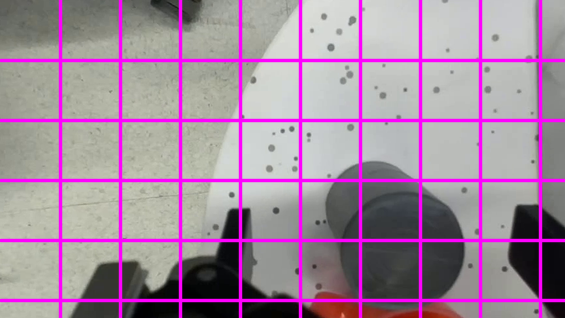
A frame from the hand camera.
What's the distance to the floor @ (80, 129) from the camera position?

Roughly 0.779 m.

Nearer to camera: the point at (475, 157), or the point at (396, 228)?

The point at (396, 228) sits closer.

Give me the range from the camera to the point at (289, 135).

It's about 0.215 m away.

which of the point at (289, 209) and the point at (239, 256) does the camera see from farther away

The point at (289, 209) is more distant.

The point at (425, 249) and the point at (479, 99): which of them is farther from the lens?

That's the point at (479, 99).

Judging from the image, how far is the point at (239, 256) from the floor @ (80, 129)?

About 0.729 m, straight-line.

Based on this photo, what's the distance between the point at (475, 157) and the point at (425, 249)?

They're about 0.078 m apart.

